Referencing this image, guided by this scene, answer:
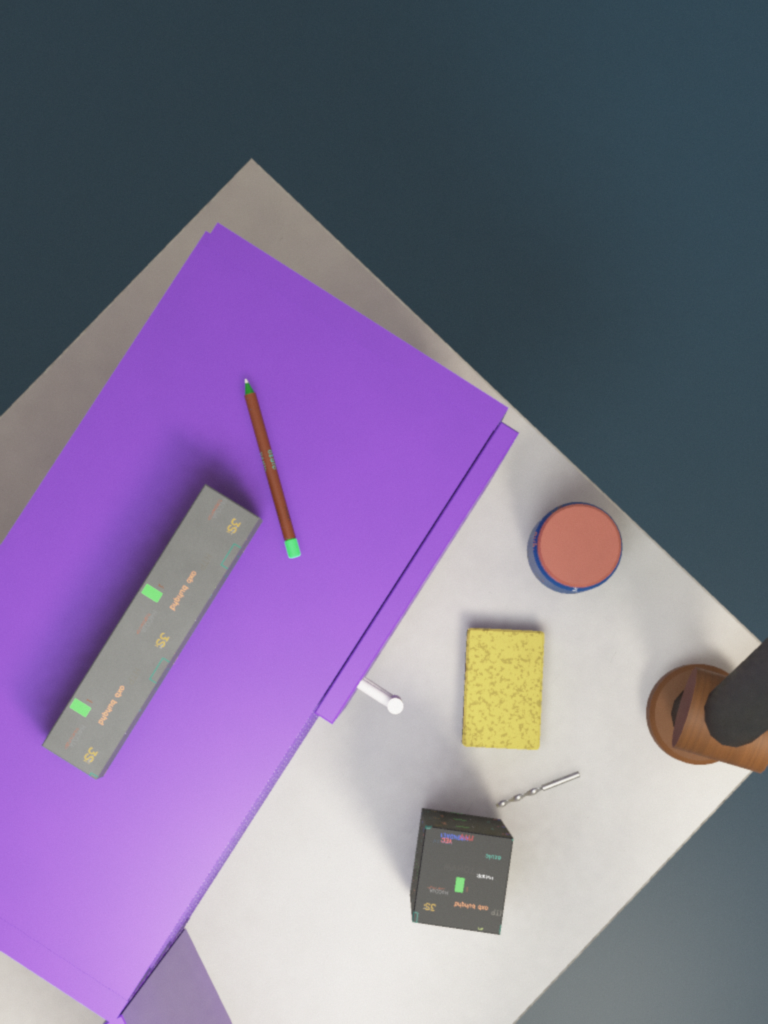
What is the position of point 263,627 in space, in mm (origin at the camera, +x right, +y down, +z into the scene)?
(-78, 74, 1472)

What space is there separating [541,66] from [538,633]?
1.169 meters

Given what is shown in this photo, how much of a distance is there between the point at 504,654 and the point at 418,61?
46.58 inches

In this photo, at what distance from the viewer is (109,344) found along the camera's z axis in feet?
6.394

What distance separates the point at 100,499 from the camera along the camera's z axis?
4.847 feet

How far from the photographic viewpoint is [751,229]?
9.368ft

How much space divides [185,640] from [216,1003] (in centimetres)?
53.5

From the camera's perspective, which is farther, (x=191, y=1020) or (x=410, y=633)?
(x=410, y=633)

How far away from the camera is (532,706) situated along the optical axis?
1903mm

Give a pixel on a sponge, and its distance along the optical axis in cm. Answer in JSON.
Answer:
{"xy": [503, 689], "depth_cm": 190.4}

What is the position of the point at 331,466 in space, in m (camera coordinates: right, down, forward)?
(-0.034, -0.029, 1.478)

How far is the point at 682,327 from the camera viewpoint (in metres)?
2.848

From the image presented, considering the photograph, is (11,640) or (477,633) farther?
(477,633)

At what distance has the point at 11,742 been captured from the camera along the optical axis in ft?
4.816

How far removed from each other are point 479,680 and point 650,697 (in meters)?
0.144

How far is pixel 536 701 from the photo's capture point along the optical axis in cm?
190.3

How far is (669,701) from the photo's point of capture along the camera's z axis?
74.57 inches

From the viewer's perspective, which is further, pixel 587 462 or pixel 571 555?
pixel 587 462
